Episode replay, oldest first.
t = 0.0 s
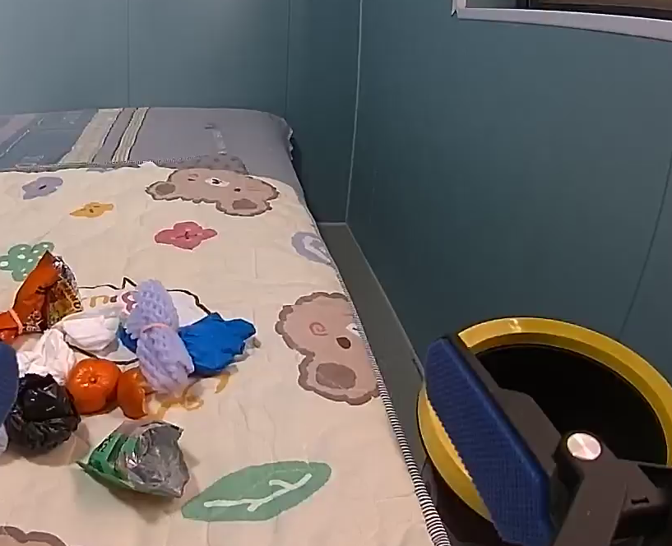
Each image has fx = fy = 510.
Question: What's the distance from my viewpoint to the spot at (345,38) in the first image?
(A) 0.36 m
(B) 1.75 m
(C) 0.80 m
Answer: B

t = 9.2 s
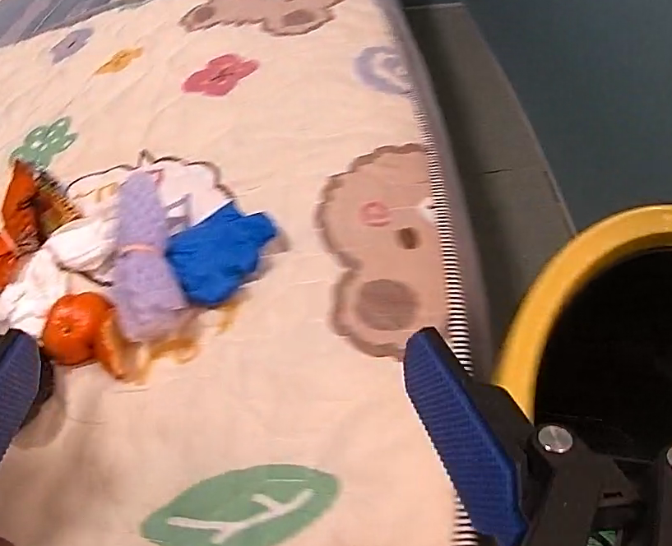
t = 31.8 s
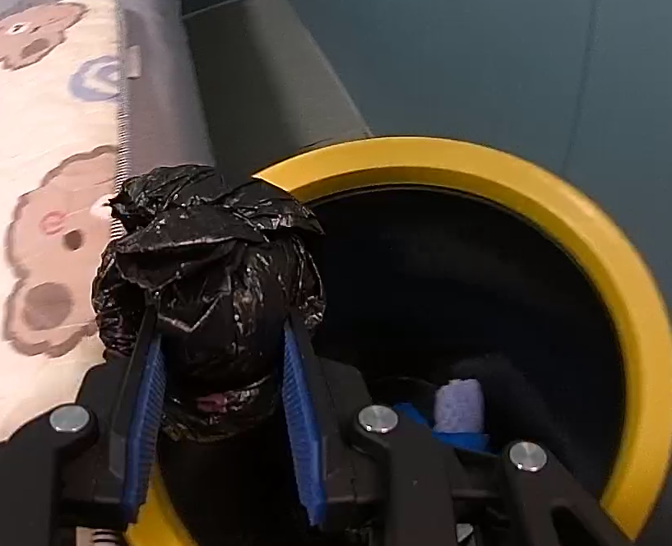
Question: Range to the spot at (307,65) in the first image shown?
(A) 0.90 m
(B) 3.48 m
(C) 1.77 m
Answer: C

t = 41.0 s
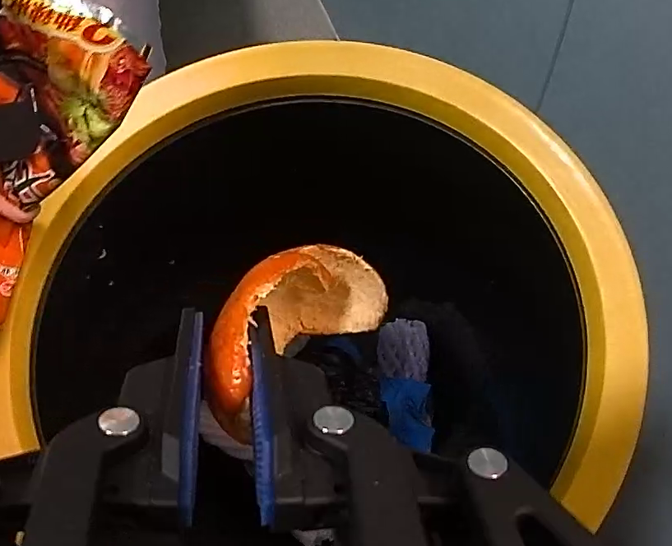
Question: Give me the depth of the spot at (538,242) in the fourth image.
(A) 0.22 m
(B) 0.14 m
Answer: A

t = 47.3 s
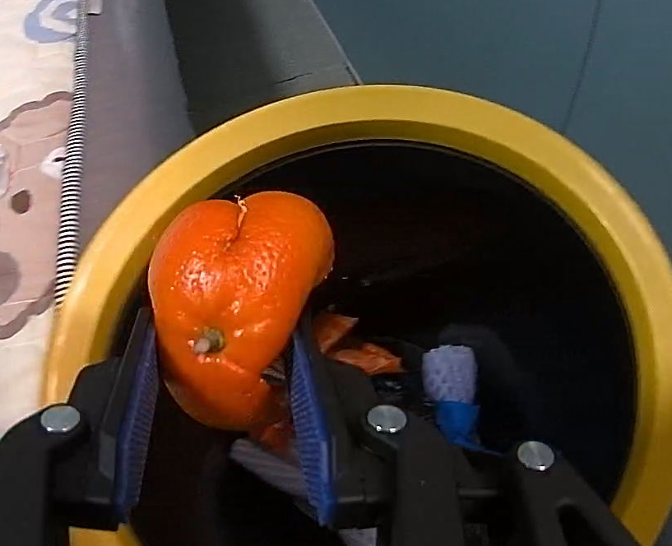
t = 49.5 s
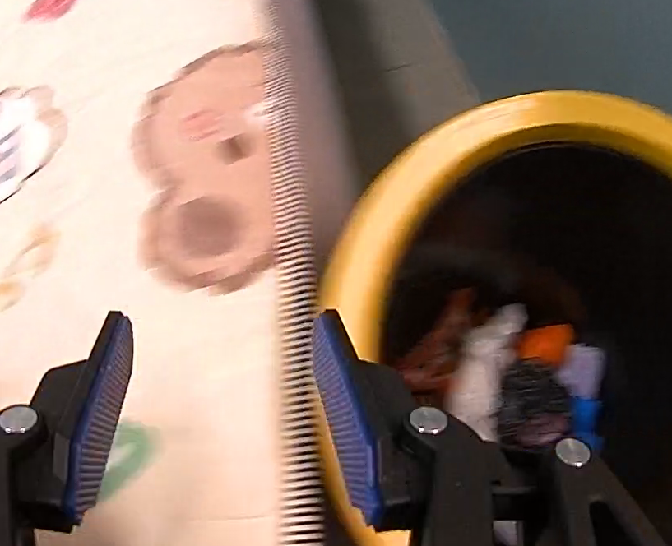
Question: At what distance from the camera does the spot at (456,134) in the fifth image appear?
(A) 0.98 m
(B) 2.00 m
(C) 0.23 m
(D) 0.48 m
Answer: C

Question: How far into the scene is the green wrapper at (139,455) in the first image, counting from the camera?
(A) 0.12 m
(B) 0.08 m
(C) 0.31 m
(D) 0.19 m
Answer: C

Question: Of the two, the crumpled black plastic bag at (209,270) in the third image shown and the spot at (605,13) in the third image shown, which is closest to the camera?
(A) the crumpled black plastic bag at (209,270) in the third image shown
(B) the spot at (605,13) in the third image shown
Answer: A

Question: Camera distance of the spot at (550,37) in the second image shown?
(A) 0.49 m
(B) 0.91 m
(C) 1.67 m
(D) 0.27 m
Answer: B

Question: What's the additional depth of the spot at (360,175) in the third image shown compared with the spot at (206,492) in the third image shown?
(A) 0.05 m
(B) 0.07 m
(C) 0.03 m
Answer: A

